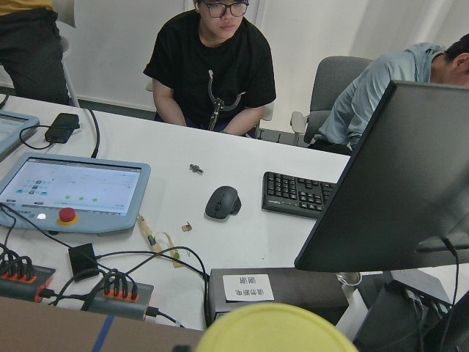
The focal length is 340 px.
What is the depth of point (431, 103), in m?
0.333
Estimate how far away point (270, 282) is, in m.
0.575
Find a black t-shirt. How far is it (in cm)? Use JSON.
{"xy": [181, 61], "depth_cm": 130.9}
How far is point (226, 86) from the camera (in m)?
1.362
